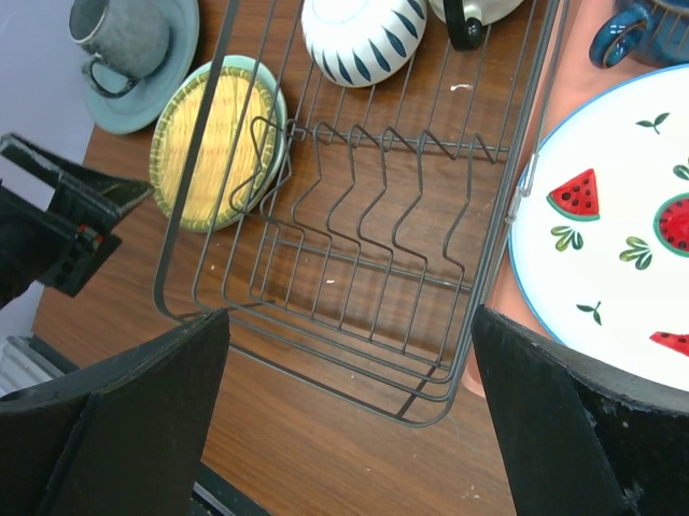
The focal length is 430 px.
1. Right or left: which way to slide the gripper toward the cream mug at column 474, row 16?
Right for the cream mug at column 474, row 16.
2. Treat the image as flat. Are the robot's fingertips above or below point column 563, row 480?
In the image, the robot's fingertips are above point column 563, row 480.
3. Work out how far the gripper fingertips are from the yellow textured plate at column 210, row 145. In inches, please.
That's about 15.2 inches.
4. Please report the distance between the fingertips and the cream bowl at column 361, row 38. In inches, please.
The gap is 10.7 inches.
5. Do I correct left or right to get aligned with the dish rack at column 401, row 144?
Hmm, right.
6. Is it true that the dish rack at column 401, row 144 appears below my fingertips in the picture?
No.
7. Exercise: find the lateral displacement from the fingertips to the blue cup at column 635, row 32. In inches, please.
Best guess: 6.7 inches right.
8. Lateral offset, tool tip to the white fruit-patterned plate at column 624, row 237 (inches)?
Just about 7.0 inches right.
